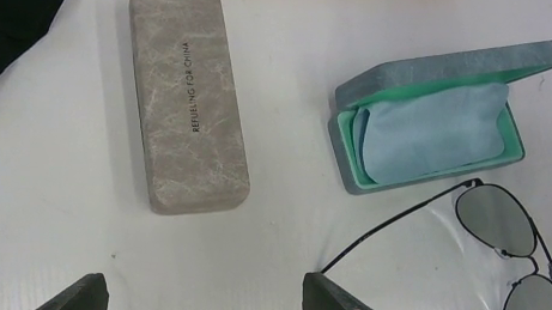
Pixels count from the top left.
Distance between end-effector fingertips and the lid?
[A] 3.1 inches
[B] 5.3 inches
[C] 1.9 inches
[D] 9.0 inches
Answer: D
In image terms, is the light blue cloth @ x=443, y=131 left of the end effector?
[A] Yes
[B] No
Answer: B
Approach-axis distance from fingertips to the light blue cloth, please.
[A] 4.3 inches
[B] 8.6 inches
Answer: B
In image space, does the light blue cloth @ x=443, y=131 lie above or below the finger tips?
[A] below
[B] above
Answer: B
